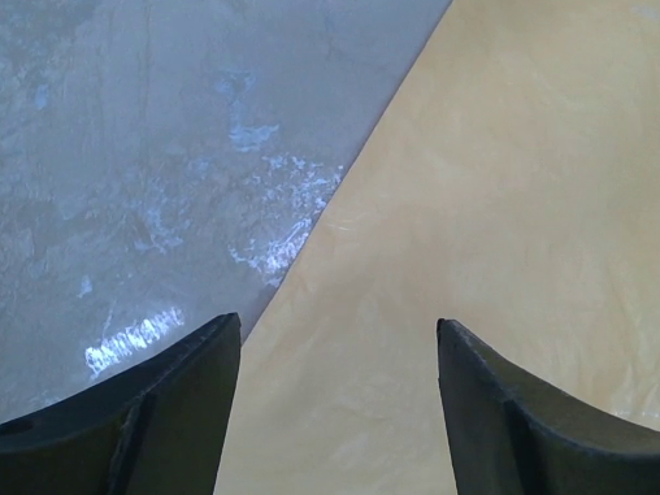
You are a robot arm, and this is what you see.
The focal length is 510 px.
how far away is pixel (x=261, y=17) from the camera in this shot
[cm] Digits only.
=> 34.2
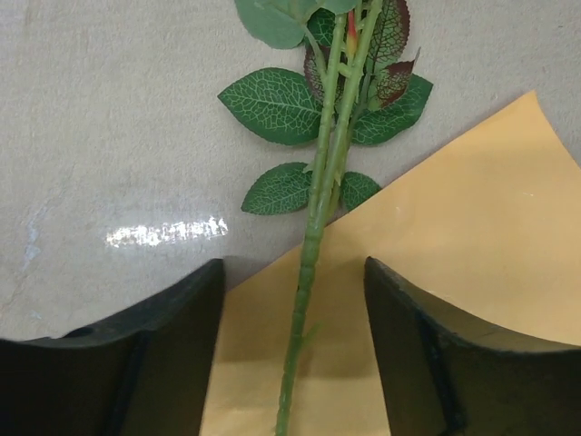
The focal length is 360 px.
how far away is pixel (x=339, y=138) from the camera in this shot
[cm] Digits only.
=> 13.6
